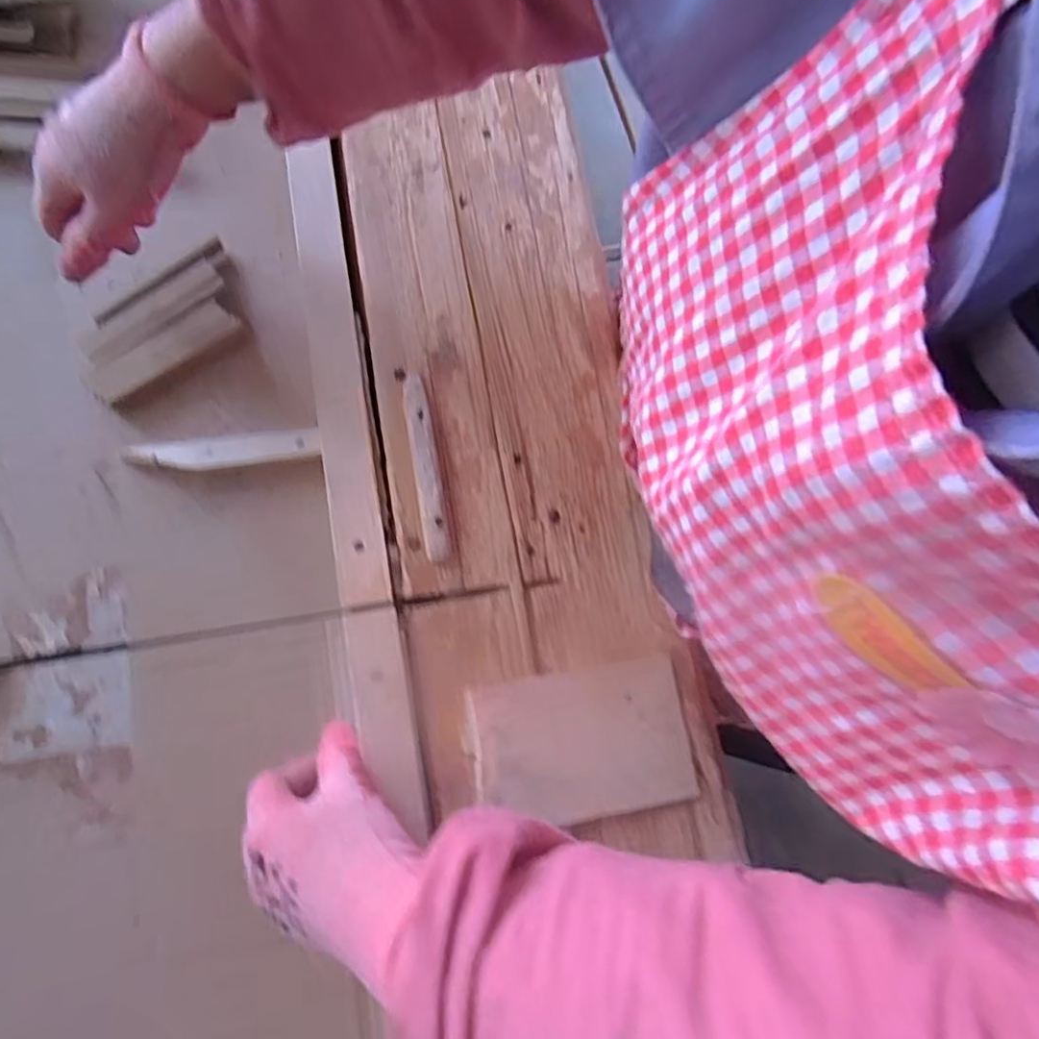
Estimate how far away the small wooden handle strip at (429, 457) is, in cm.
40.2
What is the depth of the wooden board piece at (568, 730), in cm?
38.1
